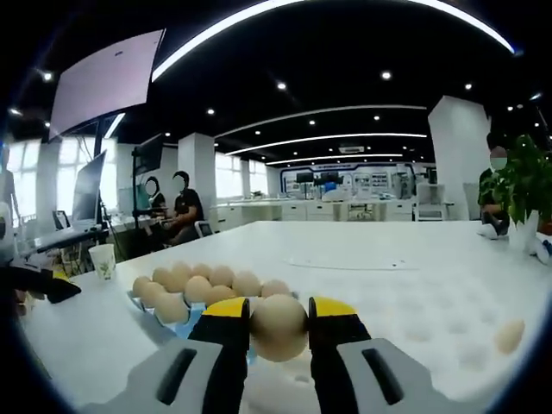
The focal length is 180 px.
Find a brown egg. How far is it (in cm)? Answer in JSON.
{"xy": [274, 286], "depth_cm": 21.4}
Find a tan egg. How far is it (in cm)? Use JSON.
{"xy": [171, 310], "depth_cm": 15.3}
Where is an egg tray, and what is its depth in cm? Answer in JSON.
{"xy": [183, 329], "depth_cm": 14.5}
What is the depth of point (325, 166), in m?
5.719
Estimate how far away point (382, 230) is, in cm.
65.8
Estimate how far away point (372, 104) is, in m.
3.032
